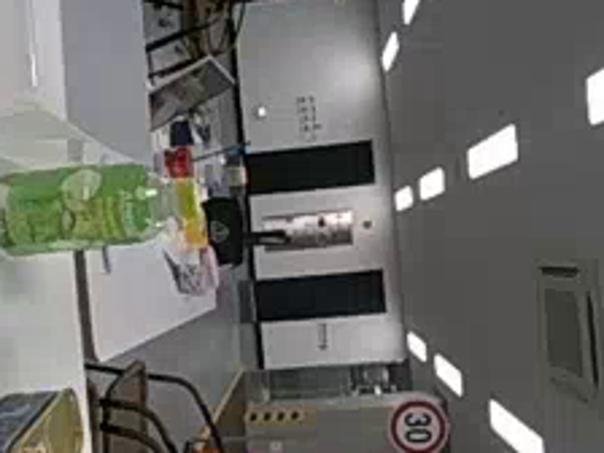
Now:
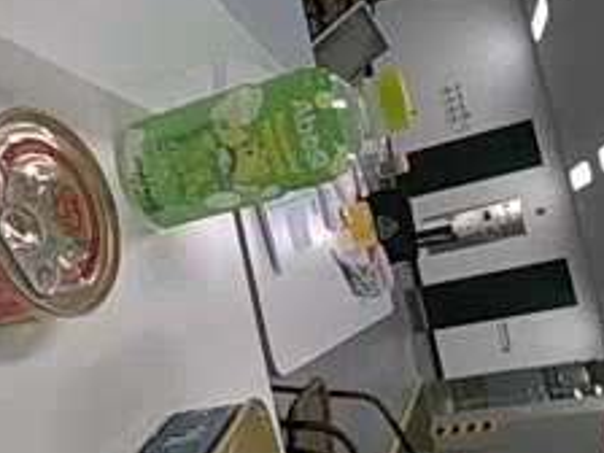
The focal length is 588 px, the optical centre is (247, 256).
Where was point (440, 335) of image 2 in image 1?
[266, 328]
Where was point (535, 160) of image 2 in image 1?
[369, 178]
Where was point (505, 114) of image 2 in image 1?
[350, 131]
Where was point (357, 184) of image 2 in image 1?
[198, 190]
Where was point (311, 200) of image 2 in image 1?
hidden
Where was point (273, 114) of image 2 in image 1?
[105, 196]
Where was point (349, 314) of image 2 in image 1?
[173, 308]
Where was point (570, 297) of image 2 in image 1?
[381, 305]
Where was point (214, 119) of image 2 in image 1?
[63, 191]
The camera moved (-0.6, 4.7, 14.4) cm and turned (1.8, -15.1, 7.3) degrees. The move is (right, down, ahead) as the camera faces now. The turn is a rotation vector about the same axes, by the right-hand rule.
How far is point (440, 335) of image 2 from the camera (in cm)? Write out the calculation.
Match in image 1: (266, 328)
Lens distortion: small
With the camera's turn undone = (266, 328) rotated by (-1.8, 15.1, -7.3) degrees = (437, 337)
Shift in x = 437 - 440 = -3 px, too small to triangulate
Depth by eye ≈ 712.9 cm
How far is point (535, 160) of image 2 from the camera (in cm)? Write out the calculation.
Match in image 1: (369, 178)
Lens distortion: small
With the camera's turn undone = (369, 178) rotated by (-1.8, 15.1, -7.3) degrees = (532, 164)
Shift in y = 164 - 160 = 4 px, too small to triangulate
Depth by eye ≈ 670.2 cm
